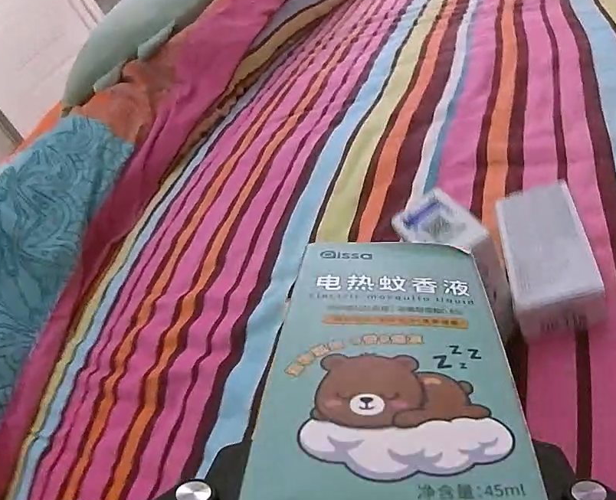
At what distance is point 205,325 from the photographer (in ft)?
1.260

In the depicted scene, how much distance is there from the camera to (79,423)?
0.400m

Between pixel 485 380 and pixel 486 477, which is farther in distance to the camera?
pixel 485 380

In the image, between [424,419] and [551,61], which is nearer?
[424,419]

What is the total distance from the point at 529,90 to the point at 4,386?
25.11 inches

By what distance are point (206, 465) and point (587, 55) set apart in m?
0.487

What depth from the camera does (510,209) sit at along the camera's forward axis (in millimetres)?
248

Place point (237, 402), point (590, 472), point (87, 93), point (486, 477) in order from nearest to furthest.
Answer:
point (486, 477), point (590, 472), point (237, 402), point (87, 93)

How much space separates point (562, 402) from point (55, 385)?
50.9 cm

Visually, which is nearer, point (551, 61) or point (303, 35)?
point (551, 61)

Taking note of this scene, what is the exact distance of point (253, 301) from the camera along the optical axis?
373 millimetres

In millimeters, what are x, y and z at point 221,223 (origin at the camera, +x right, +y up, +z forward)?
(-92, 28, 491)

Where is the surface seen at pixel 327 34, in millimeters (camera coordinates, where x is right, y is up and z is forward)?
(24, 405, 822)

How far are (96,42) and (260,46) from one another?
34.1 centimetres

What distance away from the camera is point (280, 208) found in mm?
446

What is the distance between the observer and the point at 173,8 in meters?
0.774

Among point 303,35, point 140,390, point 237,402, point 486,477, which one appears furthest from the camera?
point 303,35

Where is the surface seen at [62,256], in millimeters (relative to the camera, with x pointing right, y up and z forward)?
(-324, -2, 556)

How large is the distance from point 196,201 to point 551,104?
406mm

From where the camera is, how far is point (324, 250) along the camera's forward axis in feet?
0.420

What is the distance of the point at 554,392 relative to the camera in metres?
0.197

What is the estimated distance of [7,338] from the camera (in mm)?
474

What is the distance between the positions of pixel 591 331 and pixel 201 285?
1.088 feet
